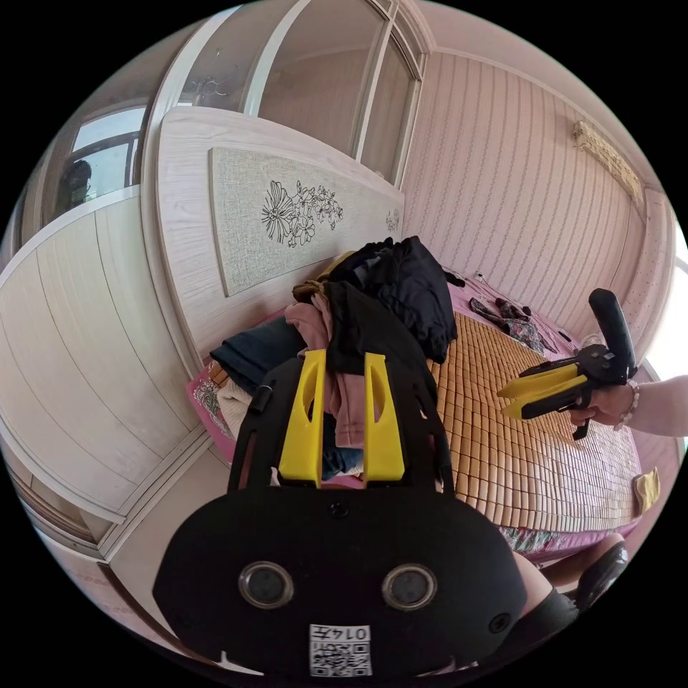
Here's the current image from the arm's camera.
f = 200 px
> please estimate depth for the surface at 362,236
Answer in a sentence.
The estimated depth of the surface at 362,236 from the camera is 102.9 centimeters.
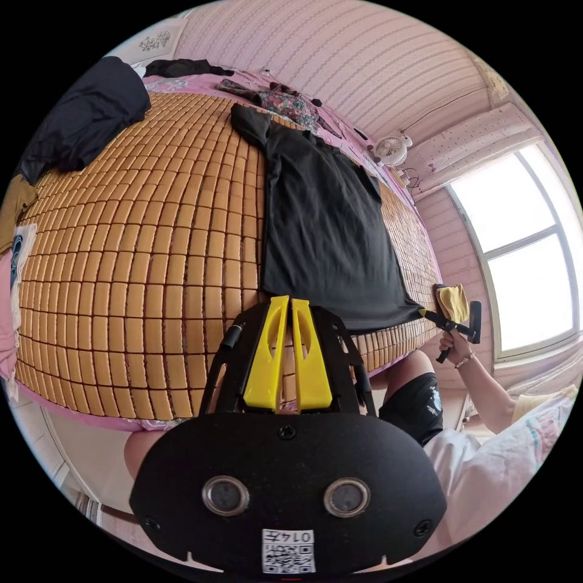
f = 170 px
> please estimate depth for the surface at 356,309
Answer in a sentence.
The estimated depth of the surface at 356,309 from the camera is 35.8 centimeters.
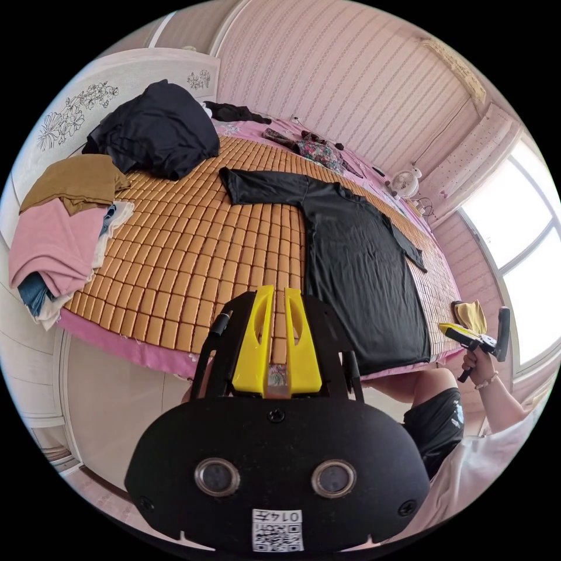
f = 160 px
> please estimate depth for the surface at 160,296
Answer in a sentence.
The estimated depth of the surface at 160,296 from the camera is 23.1 centimeters.
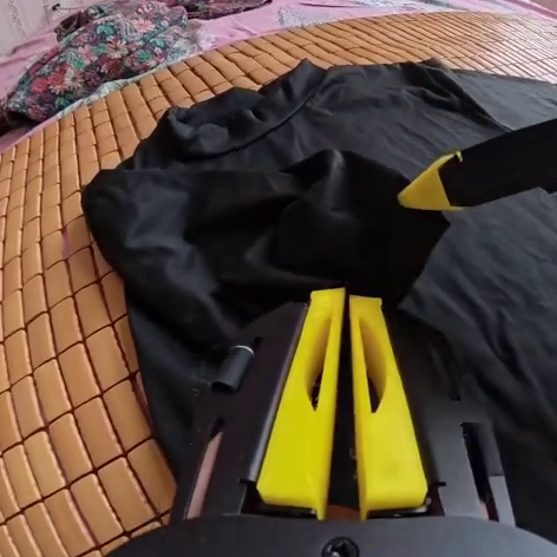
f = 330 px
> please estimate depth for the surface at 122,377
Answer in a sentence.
The estimated depth of the surface at 122,377 from the camera is 20.8 centimeters.
